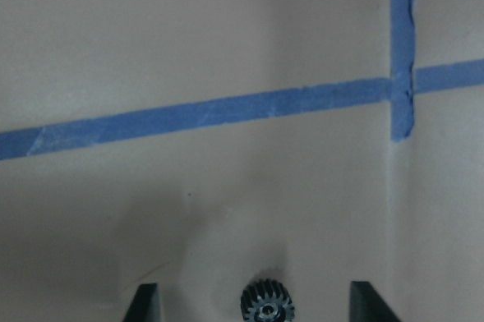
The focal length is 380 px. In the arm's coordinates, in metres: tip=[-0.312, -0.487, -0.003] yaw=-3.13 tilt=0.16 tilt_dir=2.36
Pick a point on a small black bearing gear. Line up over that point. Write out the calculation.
Small black bearing gear: pixel (268, 309)
Where the gripper would land: (252, 296)
Error right in the image ≈ 0.006 m
Error up in the image ≈ -0.007 m
Image right, in the arm's axes = (cos(yaw), sin(yaw)) = (cos(-3.13), sin(-3.13)) = (-1.000, -0.012)
Image up, in the arm's axes = (-sin(yaw), cos(yaw)) = (0.012, -1.000)
Move = error right × image right + error up × image up = 0.006 × (-1.000, -0.012) + (-0.007) × (0.012, -1.000) = (-0.006, 0.007) m
New position = tip + move = (-0.312, -0.487) + (-0.006, 0.007) = (-0.318, -0.480) m
Length of the move = √((-0.006)² + 0.007²) = 0.009 m
Lined up already (within 0.02 m)? 0.009 < 0.02, so yes
